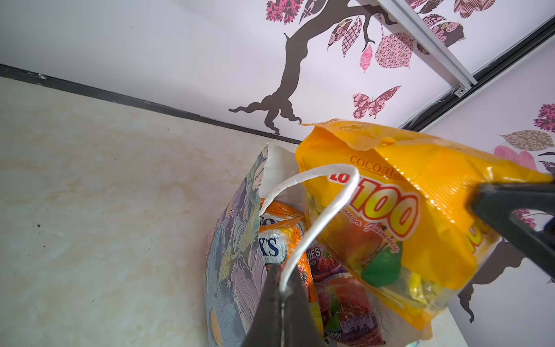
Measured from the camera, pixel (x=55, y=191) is 29.4 cm away.
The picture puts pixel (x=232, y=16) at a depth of 39.4 cm.
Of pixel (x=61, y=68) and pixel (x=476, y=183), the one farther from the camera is pixel (x=61, y=68).
